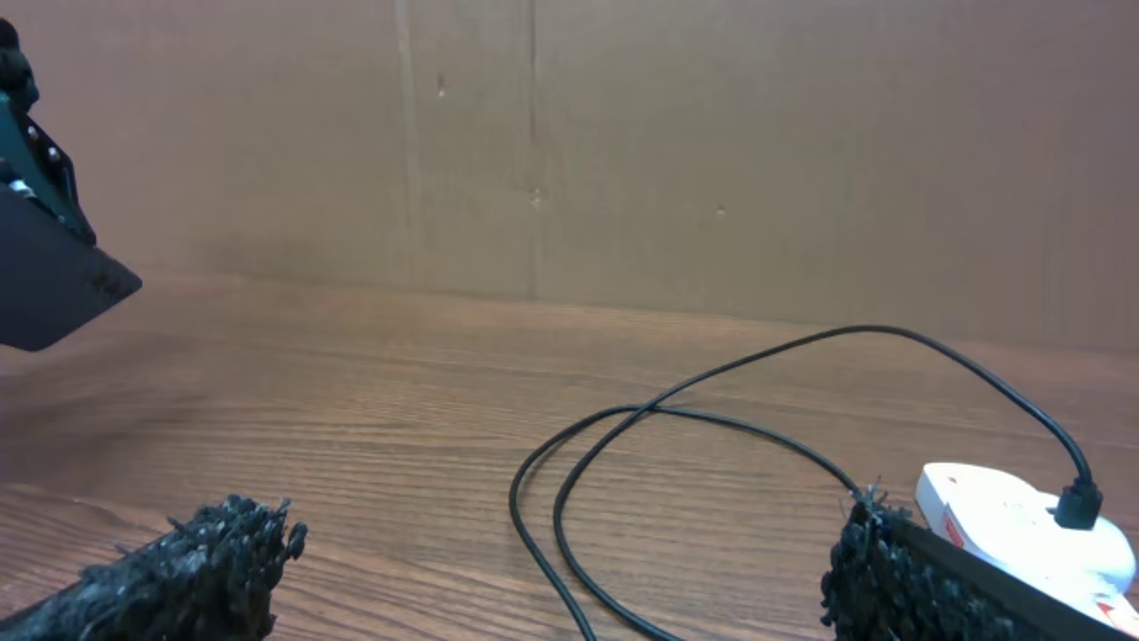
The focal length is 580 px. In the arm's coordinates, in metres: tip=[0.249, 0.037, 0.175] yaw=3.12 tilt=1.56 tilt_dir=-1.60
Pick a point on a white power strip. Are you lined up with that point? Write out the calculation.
White power strip: at (986, 510)
Where the gripper would land if lowered vertically: below the image
Offset right in the image: about 0.214 m
Offset up in the image: about 0.149 m
Image right, in the arm's axes = (cos(yaw), sin(yaw)) = (cos(3.12), sin(3.12)) = (-1.000, 0.022)
Image up, in the arm's axes = (-sin(yaw), cos(yaw)) = (-0.022, -1.000)
Move = offset right * image right + offset up * image up = 0.214 * (-1.000, 0.022) + 0.149 * (-0.022, -1.000) = (-0.217, -0.144) m
Target = tip + move = (0.249, 0.037) + (-0.217, -0.144) = (0.032, -0.107) m
Distance to move = sqrt((-0.217)^2 + (-0.144)^2) = 0.260 m
Lined up (within 0.02 m)? 0.260 >= 0.02, so no
